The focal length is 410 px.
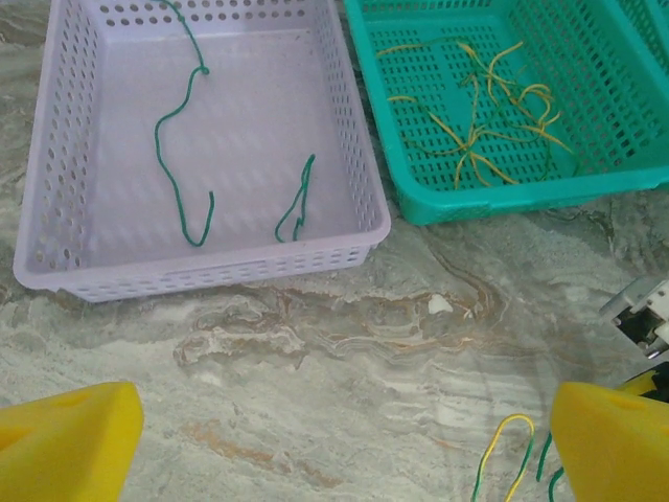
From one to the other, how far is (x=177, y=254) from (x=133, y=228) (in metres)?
0.049

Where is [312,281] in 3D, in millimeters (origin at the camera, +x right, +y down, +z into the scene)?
(-24, 26, 362)

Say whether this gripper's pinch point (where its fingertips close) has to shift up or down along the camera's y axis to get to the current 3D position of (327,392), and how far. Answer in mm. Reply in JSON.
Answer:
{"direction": "down", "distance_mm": 77}

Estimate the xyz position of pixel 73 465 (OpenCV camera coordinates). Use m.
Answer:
(-0.048, 0.039, 0.073)

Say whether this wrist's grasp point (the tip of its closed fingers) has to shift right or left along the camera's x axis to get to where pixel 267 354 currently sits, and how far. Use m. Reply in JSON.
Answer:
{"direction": "left", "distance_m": 0.060}

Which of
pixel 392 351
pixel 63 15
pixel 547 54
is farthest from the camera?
pixel 547 54

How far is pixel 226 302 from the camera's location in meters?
0.348

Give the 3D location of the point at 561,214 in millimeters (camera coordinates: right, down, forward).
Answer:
(224, -37, 410)

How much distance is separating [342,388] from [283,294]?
92 mm

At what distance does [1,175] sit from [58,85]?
11.4 cm

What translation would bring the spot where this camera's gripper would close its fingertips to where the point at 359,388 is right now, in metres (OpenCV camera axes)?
(0.014, 0.074, 0.235)

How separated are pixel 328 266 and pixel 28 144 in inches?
12.59

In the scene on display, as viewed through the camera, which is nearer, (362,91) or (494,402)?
(494,402)

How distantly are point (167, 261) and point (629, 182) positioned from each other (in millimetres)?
337

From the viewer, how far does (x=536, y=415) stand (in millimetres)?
329

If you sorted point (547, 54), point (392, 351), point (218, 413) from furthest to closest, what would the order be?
1. point (547, 54)
2. point (392, 351)
3. point (218, 413)

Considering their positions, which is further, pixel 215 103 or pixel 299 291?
pixel 215 103

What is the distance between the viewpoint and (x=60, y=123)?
1.097 feet

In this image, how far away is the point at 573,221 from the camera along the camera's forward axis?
16.08 inches

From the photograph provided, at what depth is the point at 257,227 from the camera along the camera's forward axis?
376mm

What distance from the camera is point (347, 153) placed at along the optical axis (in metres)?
0.385

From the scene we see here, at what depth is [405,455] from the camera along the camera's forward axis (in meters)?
0.310

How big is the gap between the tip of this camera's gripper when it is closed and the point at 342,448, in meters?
0.245

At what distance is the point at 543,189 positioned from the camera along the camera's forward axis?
0.292 m

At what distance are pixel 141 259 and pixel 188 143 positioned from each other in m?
0.128

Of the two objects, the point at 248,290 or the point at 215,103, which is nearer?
the point at 248,290

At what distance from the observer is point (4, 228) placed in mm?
360
